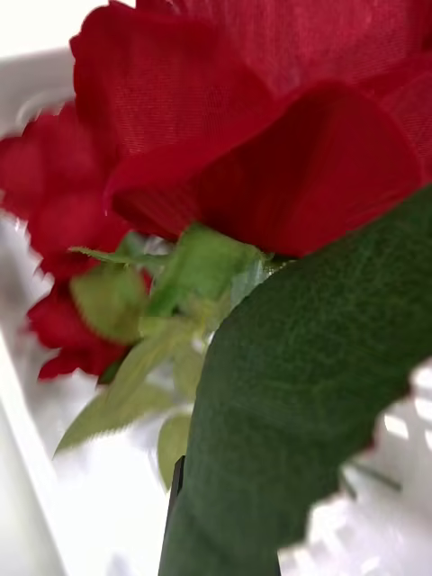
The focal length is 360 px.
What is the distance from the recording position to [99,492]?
25.5 cm

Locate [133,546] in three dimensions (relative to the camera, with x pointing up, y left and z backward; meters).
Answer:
(-0.191, 0.057, -0.259)

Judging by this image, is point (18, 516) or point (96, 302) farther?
point (18, 516)

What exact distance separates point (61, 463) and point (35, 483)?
0.070 feet

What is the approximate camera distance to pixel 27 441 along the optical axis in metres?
0.221

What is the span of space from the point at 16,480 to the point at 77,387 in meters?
0.078

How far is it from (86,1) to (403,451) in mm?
418

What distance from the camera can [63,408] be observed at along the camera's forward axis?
25.2 centimetres

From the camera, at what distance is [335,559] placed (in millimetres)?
255

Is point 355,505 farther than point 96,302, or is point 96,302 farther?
point 355,505

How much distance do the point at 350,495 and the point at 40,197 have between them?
0.310m

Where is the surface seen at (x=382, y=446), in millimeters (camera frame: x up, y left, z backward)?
(-127, -138, -283)

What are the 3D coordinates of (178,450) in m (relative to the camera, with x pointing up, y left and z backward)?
(-0.105, 0.021, -0.230)

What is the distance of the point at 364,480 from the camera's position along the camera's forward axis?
0.284 meters

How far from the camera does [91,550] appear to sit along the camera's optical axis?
25.4 cm

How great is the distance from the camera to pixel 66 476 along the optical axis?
0.825 ft

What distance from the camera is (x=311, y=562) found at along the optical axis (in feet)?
0.847

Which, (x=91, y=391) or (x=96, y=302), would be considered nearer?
(x=96, y=302)

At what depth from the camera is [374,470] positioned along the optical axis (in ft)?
0.930

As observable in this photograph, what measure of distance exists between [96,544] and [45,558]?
3.7 cm

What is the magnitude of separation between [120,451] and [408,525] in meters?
0.220
